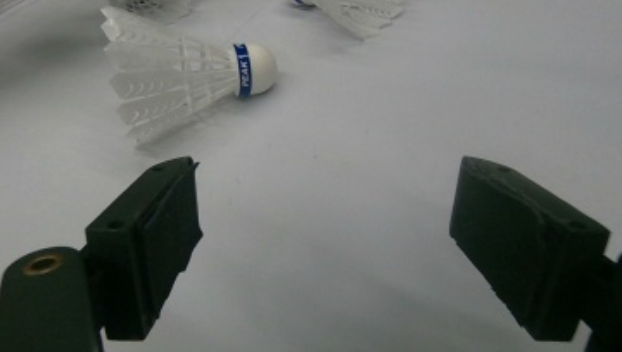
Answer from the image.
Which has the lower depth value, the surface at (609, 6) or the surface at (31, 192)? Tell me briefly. Pretty sure it's the surface at (31, 192).
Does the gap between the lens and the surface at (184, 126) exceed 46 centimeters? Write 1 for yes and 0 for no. 0
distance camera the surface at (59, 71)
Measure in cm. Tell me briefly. I'd say 24.4 centimeters.
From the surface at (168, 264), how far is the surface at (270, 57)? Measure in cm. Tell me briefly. Close to 13.7 centimeters.
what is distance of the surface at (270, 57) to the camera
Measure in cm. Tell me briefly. Maybe 18.8 centimeters.
